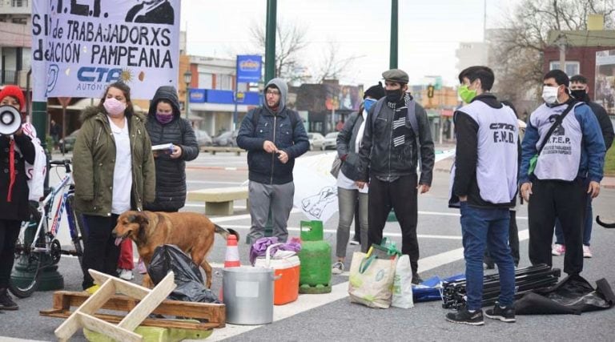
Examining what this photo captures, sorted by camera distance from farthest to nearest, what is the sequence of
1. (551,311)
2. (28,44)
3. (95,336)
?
(28,44), (551,311), (95,336)

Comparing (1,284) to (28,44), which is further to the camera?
(28,44)

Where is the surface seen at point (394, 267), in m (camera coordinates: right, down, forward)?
(0.75, 0.84, 8.36)

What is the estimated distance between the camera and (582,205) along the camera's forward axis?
360 inches

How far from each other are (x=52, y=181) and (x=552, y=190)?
19.7ft

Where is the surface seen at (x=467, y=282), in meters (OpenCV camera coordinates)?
(1.28, 0.89, 7.79)

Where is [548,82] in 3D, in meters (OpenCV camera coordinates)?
(2.27, -0.83, 9.12)

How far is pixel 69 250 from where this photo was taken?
927cm

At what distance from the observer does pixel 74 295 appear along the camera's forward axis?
721 cm

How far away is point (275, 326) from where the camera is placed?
297 inches

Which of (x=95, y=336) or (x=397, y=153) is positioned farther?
(x=397, y=153)

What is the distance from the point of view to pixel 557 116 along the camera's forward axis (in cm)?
916

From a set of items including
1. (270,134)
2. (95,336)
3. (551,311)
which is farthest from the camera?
(270,134)

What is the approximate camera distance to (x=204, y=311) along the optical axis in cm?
689

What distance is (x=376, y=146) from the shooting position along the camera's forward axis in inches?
368

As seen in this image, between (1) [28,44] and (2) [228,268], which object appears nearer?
(2) [228,268]

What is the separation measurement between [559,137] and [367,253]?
7.24ft

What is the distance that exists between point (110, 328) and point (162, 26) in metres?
4.33

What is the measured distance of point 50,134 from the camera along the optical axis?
5628cm

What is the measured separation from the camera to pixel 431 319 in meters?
7.96

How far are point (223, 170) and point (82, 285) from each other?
2509 centimetres

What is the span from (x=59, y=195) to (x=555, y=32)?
53.8 m

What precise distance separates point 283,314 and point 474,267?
63.8 inches
